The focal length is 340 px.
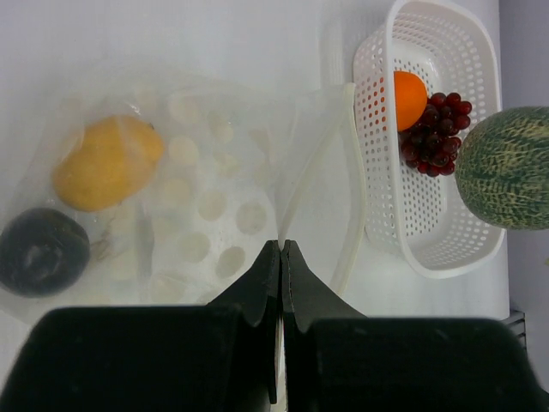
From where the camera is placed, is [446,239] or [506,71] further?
[506,71]

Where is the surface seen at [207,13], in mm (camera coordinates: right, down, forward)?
(-77, -208, 358)

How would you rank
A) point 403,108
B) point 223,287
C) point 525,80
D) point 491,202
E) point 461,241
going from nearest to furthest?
point 491,202 → point 223,287 → point 403,108 → point 461,241 → point 525,80

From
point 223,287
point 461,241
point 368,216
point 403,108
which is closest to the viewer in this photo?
point 223,287

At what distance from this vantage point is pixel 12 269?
0.870 ft

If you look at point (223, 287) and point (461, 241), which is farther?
point (461, 241)

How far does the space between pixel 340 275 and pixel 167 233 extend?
231 mm

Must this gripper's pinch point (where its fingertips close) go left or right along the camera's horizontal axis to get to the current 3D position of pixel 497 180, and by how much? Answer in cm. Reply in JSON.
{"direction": "right", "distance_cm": 19.6}

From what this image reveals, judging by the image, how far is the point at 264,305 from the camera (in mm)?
80

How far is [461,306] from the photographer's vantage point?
0.583 meters

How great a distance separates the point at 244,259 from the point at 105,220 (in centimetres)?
14.8

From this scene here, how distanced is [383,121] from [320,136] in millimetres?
82

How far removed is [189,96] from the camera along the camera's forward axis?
0.346 m

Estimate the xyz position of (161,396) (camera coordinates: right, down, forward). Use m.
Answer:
(-0.010, 0.017, 0.029)

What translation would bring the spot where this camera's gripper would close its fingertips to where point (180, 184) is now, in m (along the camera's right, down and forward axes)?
(-0.102, -0.042, 0.194)

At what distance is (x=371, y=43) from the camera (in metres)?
0.410

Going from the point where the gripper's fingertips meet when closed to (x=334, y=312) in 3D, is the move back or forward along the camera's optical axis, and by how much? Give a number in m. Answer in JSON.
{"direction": "back", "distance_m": 0.072}

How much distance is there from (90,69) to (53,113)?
53mm

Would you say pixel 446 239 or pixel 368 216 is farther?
pixel 446 239

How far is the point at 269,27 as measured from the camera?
0.396 m

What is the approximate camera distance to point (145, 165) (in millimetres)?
321

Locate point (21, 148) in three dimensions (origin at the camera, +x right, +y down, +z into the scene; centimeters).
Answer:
(-21.4, -4.9, 27.5)

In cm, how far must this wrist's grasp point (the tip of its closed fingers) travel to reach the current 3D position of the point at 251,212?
23.6

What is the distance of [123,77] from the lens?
0.315 metres

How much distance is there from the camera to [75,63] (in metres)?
0.296

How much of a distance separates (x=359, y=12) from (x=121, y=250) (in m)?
0.440

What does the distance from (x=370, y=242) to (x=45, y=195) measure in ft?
1.254
